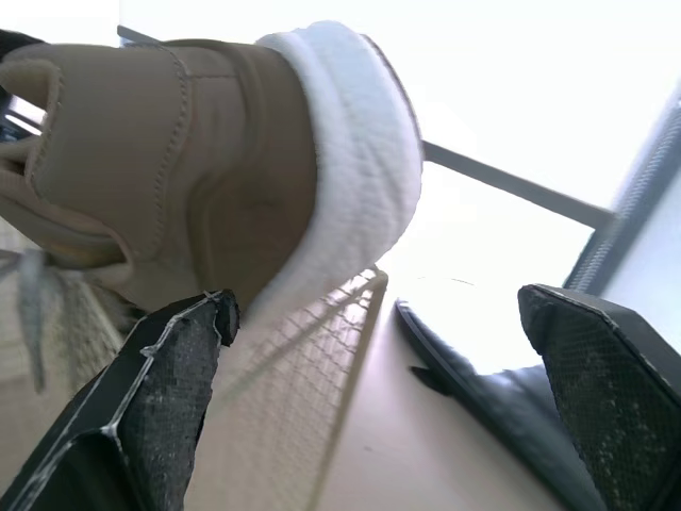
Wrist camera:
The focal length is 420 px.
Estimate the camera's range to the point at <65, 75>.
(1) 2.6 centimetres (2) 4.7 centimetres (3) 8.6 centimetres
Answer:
(3) 8.6 centimetres
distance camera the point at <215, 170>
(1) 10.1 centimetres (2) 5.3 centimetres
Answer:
(1) 10.1 centimetres
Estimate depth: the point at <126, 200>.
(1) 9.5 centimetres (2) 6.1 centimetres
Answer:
(1) 9.5 centimetres
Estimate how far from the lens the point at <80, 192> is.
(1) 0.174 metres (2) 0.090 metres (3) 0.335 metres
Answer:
(2) 0.090 metres
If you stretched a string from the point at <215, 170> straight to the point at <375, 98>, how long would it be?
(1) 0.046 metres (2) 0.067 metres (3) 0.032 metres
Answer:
(1) 0.046 metres
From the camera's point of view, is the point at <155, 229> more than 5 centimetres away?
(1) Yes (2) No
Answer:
(1) Yes
